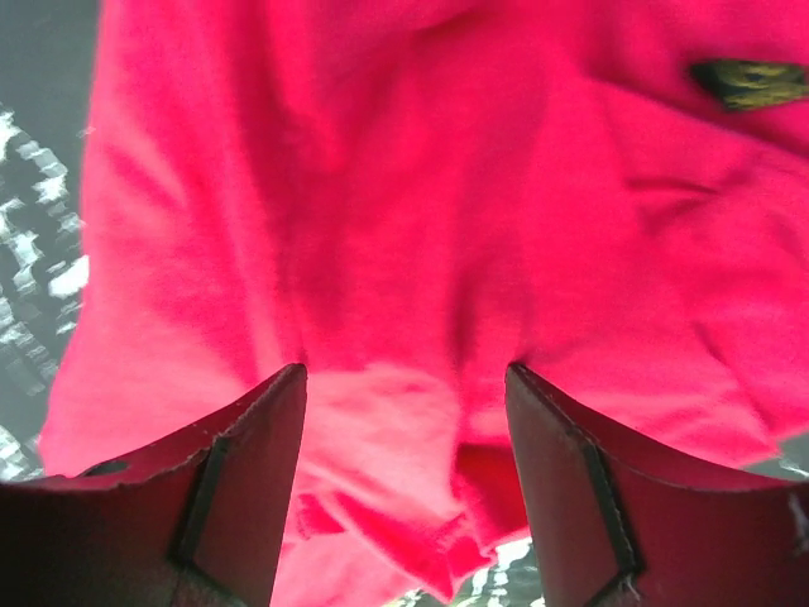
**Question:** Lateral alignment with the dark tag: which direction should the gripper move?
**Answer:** Right.

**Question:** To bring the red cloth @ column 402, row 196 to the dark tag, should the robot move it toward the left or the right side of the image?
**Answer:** Right.

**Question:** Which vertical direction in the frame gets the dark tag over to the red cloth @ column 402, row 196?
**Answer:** Down.

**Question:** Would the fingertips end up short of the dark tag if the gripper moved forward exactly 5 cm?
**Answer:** No.

